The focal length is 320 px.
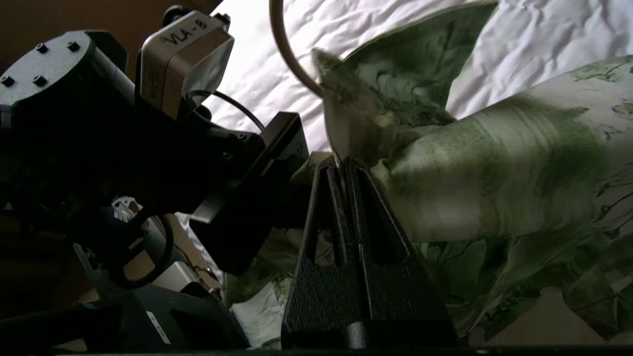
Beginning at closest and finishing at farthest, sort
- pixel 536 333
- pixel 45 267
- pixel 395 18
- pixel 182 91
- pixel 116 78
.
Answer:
1. pixel 182 91
2. pixel 116 78
3. pixel 536 333
4. pixel 395 18
5. pixel 45 267

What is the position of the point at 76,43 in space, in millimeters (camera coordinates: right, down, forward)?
(-131, -73, 171)

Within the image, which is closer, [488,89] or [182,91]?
[182,91]

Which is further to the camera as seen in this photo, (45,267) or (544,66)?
(45,267)

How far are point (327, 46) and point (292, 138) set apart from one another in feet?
1.562

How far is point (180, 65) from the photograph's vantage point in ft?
0.467

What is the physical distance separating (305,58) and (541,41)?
0.403 meters

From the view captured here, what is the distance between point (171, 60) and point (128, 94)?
6.7 cm

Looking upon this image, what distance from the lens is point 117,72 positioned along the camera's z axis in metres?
0.187

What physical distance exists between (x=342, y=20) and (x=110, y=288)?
66.5 cm

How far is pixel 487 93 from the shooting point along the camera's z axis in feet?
1.617

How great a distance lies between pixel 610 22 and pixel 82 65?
0.650 m

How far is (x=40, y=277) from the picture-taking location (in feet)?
4.371

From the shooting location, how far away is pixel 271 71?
657 millimetres

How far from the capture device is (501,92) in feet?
1.586

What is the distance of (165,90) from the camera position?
0.156 metres

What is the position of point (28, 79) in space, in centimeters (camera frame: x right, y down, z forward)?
(-14.9, -5.1, 16.2)

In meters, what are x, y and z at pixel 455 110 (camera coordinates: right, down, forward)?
(0.217, -0.106, 0.500)

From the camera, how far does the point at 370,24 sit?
0.615m

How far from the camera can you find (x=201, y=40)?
0.500 ft

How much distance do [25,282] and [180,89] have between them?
1.700 meters

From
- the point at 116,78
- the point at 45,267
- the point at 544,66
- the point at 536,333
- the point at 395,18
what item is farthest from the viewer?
the point at 45,267

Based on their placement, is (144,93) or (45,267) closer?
(144,93)
